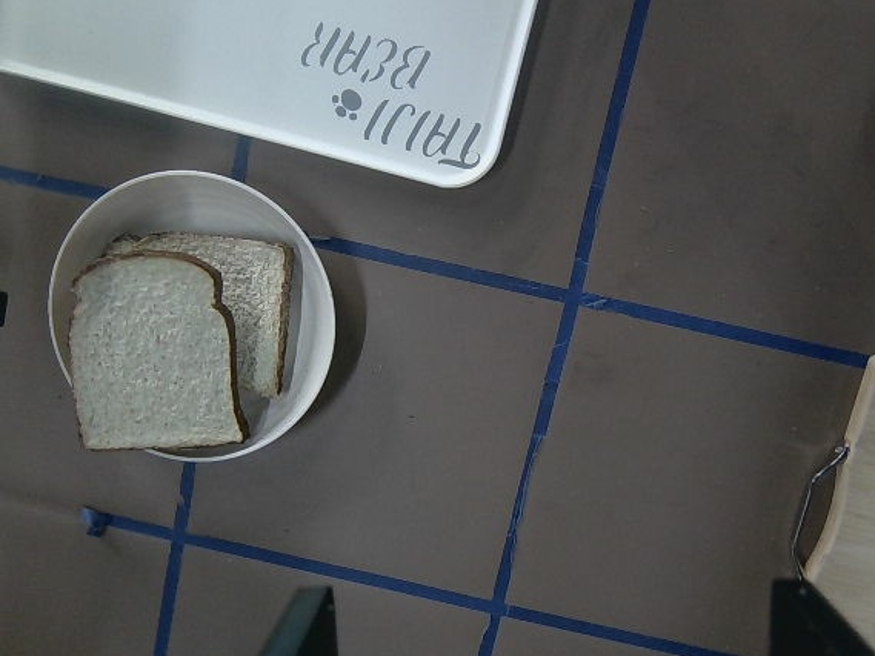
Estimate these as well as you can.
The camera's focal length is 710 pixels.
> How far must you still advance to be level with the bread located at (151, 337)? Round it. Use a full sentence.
In the pointing direction, the distance still to close between the jaws and the bread located at (151, 337) is 12 inches.
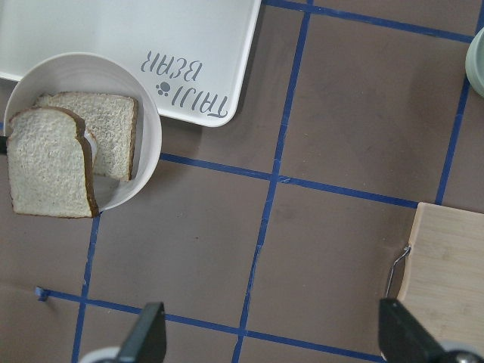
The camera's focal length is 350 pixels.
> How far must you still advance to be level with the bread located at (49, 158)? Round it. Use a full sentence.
In the pointing direction, the distance still to close between the jaws and the bread located at (49, 158) is 10 inches.
